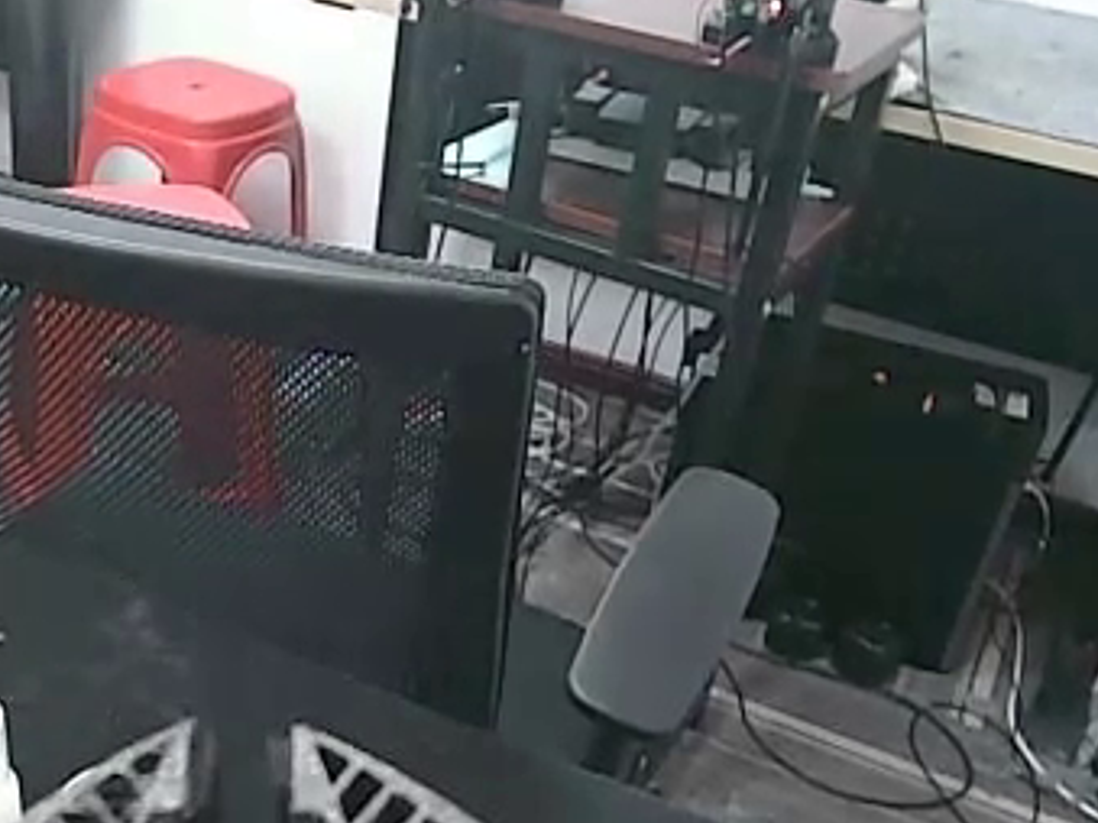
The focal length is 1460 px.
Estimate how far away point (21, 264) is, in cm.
44.5
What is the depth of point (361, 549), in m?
0.524
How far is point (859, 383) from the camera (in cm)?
145.2
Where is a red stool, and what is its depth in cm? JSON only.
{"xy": [199, 118], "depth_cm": 183.4}
